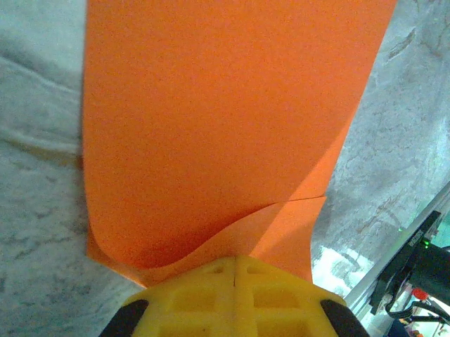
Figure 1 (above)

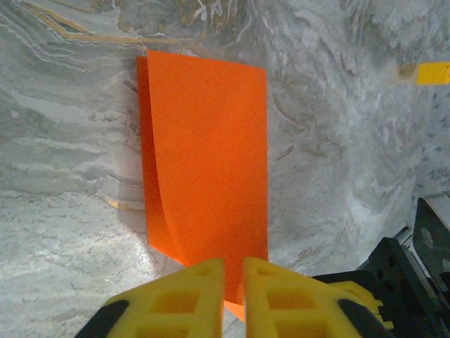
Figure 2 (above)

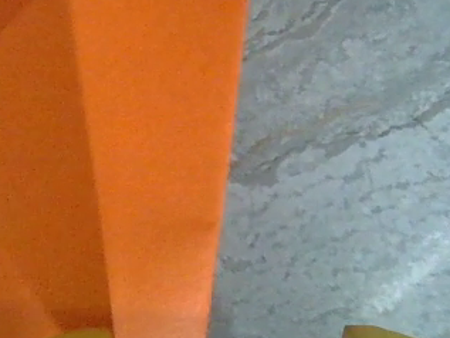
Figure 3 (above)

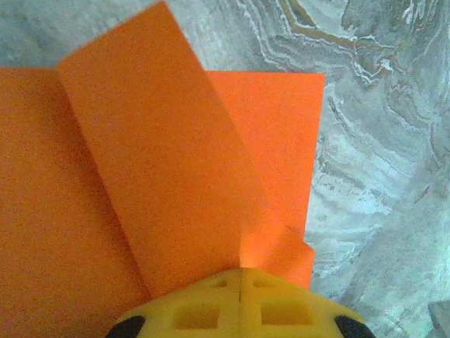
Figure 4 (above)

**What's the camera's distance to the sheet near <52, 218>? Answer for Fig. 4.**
57 millimetres.

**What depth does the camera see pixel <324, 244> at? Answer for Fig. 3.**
123 millimetres.

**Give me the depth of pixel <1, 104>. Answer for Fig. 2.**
99 millimetres.

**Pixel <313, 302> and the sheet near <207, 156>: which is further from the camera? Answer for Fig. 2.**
The sheet near <207, 156>.

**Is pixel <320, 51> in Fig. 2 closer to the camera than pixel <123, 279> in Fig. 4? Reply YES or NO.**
NO.

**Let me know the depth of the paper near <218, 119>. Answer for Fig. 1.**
64 millimetres.

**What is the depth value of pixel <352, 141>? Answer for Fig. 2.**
312 millimetres.

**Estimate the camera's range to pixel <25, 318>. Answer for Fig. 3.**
120 millimetres.

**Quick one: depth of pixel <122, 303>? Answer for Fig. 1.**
67 millimetres.

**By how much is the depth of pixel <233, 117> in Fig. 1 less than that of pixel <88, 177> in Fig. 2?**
57 millimetres.

